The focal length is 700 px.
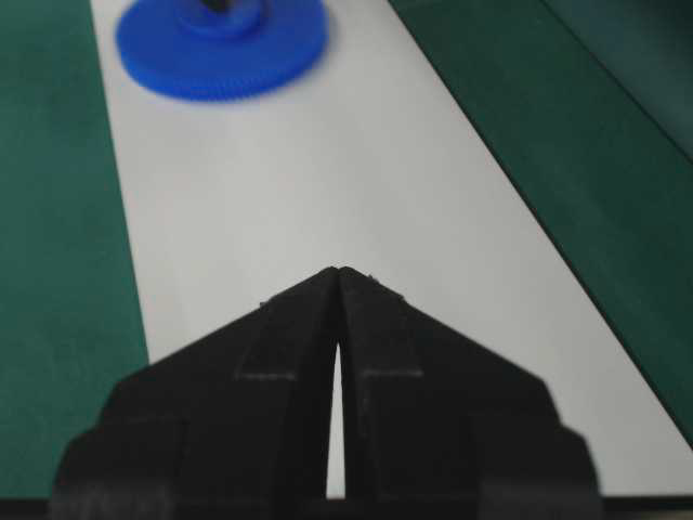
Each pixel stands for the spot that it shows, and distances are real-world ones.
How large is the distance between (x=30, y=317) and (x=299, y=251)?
0.125m

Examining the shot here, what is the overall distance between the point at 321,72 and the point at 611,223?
0.600 ft

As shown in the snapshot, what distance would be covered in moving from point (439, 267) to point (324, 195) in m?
0.069

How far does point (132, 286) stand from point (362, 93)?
0.551 ft

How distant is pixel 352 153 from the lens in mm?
368

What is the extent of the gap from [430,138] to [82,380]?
21.1 cm

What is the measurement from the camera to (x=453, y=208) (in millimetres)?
346

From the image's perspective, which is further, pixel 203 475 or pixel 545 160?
pixel 545 160

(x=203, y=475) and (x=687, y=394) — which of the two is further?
(x=687, y=394)

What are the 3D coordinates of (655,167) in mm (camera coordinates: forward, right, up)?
(366, 163, 54)

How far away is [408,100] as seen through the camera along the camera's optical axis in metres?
0.394

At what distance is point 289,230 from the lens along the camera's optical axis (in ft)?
1.102

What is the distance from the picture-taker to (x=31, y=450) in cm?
28.2

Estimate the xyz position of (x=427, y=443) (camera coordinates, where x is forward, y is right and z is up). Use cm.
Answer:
(7.6, 0.9, -1.9)

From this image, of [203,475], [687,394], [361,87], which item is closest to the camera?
[203,475]

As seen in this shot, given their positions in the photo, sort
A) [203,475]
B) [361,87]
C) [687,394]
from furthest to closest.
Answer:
[361,87] > [687,394] > [203,475]

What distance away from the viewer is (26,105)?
40.9 cm

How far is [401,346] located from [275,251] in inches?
9.23

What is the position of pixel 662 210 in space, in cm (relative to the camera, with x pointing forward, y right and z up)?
(34.8, 15.9, 3.0)

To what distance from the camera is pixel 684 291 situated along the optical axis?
0.319 m

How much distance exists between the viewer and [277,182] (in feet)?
1.165

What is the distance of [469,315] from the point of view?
1.004ft

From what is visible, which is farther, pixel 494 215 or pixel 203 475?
pixel 494 215
